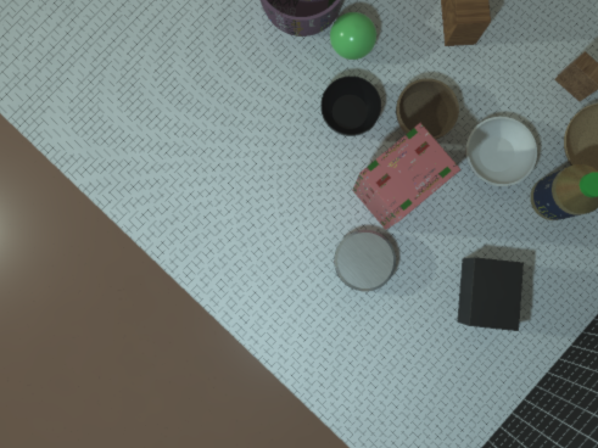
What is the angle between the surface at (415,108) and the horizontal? about 0 deg
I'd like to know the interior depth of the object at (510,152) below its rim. about 2.4 cm
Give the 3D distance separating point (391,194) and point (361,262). about 15.9 cm
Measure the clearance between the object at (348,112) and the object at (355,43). about 2.8 cm
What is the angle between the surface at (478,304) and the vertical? about 88 deg
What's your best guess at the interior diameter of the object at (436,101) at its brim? about 8.1 cm
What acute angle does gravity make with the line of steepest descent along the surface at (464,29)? about 1 deg
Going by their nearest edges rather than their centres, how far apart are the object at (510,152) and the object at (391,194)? about 5.1 cm
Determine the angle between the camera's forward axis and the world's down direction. about 5 deg
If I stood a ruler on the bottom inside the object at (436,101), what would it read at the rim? about 3.2 cm
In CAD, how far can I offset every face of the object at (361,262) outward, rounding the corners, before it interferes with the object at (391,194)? about 1.2 cm
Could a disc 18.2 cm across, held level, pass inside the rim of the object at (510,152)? no
